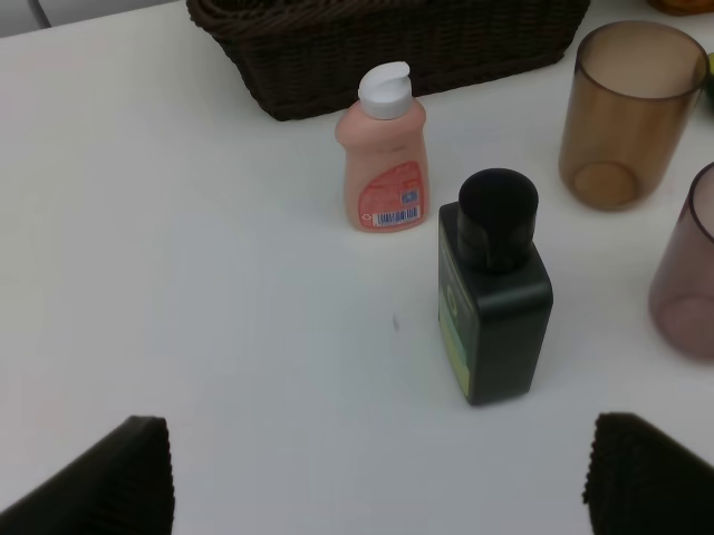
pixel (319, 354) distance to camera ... 40 cm
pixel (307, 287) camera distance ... 43 cm
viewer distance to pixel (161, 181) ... 49 cm
